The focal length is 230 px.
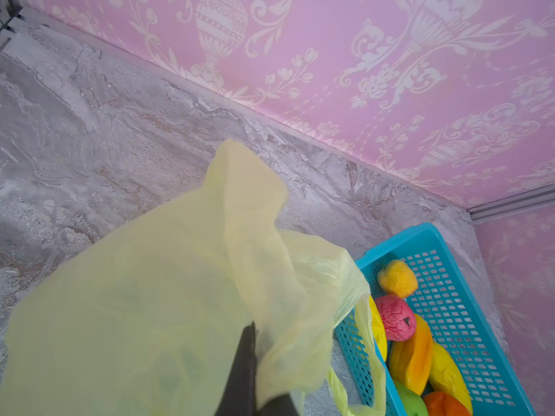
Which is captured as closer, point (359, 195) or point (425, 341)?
point (425, 341)

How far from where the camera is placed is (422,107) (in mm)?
475

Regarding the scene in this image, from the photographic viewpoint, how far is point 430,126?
20.35 inches

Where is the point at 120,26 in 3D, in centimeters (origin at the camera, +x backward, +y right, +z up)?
(-36.4, -26.4, 28.5)

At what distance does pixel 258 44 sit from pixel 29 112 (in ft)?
1.132

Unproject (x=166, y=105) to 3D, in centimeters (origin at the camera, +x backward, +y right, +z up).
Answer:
(-38.8, -19.4, 16.7)

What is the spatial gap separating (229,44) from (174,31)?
9.2 centimetres

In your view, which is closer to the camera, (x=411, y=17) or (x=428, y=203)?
(x=411, y=17)

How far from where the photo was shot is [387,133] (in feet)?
1.767

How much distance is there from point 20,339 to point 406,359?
51.3 centimetres

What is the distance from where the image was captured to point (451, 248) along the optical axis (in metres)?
0.662

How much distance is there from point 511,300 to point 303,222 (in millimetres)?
667

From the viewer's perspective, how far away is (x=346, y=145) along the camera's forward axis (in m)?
0.576

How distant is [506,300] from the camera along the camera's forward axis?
70.6 cm

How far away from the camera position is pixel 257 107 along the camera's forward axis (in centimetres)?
48.9

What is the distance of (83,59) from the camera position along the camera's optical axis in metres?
0.341

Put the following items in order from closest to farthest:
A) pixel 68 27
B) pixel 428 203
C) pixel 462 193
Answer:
1. pixel 68 27
2. pixel 428 203
3. pixel 462 193

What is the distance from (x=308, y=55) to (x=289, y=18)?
6.3 cm

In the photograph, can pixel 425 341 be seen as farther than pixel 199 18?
Yes

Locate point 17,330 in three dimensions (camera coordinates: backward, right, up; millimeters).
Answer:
(-214, -263, -116)

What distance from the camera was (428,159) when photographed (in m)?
0.607

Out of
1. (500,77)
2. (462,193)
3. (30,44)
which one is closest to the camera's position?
(30,44)

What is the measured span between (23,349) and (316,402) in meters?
0.364
